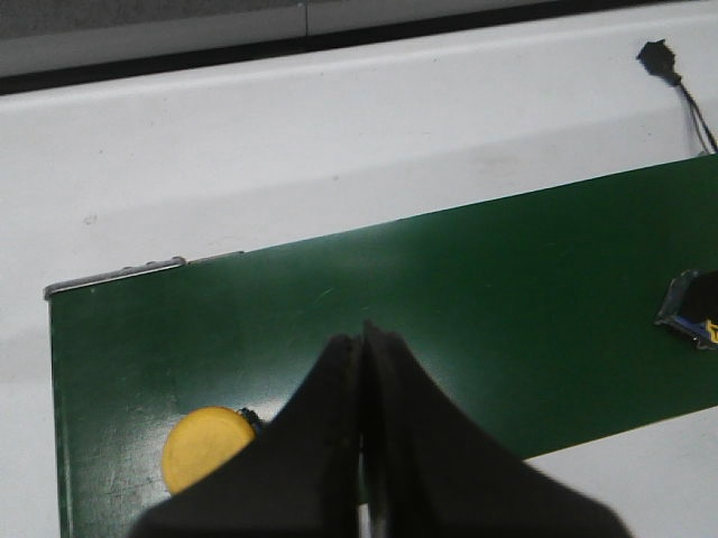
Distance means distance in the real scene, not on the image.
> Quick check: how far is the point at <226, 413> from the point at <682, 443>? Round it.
30 cm.
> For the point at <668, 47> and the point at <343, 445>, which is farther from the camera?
The point at <668, 47>.
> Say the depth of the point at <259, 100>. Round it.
44 cm.
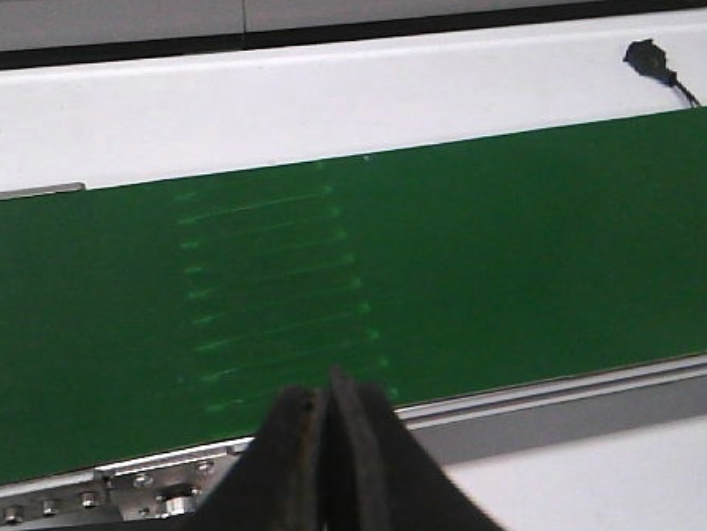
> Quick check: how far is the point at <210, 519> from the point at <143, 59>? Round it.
52 cm.
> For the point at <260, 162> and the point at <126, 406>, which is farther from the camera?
The point at <260, 162>.
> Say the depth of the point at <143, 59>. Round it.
55 cm.
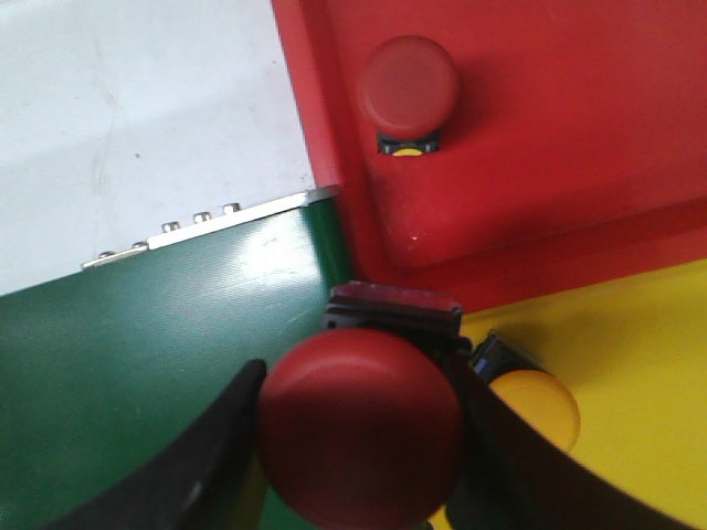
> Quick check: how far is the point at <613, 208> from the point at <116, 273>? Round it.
23 cm.
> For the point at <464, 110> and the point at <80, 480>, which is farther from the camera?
The point at <464, 110>.
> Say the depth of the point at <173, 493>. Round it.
7 cm.
